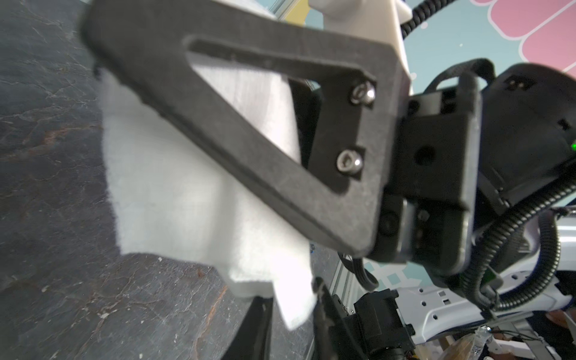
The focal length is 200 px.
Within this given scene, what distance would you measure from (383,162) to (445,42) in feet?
2.149

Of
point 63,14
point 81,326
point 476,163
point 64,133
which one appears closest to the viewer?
point 476,163

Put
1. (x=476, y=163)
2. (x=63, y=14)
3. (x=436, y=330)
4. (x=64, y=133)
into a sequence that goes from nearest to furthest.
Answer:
(x=476, y=163) → (x=64, y=133) → (x=436, y=330) → (x=63, y=14)

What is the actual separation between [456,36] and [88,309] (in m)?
0.796

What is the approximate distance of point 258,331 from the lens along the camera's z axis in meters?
0.064

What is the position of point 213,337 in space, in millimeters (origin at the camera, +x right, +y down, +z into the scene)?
(-90, 177, 234)

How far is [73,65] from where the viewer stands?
0.286 meters

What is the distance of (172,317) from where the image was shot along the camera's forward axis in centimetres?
21.4

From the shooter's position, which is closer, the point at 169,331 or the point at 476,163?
the point at 476,163

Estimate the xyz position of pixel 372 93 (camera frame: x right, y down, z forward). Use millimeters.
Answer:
(25, -23, 60)

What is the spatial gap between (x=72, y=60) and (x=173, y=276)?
1.052ft

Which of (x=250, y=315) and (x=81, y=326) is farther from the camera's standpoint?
(x=81, y=326)

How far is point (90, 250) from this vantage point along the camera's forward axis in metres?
0.193

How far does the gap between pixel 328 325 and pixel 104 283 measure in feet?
0.751

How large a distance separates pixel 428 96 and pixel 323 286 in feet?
0.261

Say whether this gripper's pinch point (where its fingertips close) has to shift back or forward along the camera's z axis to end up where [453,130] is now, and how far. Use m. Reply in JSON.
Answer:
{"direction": "back", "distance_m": 0.032}

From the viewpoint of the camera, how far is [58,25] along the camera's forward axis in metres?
0.302

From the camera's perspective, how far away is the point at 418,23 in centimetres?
10.4

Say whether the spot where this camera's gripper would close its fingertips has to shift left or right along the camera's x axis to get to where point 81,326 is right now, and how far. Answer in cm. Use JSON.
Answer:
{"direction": "left", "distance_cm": 17.2}

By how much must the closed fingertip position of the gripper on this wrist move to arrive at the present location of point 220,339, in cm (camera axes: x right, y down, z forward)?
(-8.3, 13.3, 14.3)

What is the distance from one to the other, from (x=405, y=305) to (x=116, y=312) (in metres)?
0.374

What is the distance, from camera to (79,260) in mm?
184

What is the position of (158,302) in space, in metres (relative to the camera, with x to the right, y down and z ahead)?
(-0.139, 0.126, 0.212)

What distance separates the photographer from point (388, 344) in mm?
297

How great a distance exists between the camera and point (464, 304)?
11.63 inches

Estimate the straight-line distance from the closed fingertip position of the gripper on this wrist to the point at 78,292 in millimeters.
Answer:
204

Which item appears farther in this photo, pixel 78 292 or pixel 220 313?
pixel 220 313
